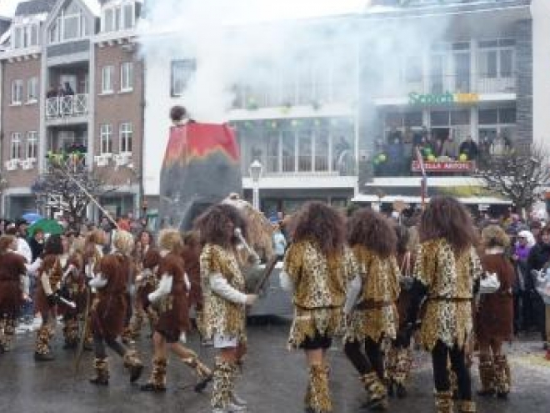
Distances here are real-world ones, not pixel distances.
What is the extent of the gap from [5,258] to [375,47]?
19.4 meters

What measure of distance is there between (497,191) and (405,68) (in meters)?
7.55

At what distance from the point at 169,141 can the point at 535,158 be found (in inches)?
442

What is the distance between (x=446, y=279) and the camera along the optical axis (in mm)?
6979

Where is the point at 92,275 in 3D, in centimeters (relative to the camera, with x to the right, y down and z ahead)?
(-218, 82, 990)

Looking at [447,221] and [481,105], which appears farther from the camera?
[481,105]

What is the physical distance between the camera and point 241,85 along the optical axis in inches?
1080

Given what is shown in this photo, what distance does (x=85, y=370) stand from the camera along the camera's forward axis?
975cm

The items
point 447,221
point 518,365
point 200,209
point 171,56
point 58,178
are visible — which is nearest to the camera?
point 447,221

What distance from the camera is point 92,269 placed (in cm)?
978

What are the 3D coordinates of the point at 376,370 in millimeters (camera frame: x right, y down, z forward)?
(936, 1511, 7764)

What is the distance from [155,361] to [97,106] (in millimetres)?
26864

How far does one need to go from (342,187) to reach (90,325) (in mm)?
20927

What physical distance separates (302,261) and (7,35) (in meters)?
34.3

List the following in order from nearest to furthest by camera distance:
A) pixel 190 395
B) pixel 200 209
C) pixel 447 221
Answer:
pixel 447 221 → pixel 190 395 → pixel 200 209

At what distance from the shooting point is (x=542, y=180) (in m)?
22.9

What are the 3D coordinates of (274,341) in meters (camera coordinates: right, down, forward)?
(-0.01, 1.96, 12.15)

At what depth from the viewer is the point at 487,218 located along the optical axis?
53.9 feet

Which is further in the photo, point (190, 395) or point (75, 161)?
point (75, 161)

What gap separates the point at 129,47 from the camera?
32958 mm

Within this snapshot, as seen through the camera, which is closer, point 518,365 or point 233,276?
point 233,276

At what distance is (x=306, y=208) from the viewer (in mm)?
7129

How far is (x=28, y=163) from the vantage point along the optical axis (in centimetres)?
3583
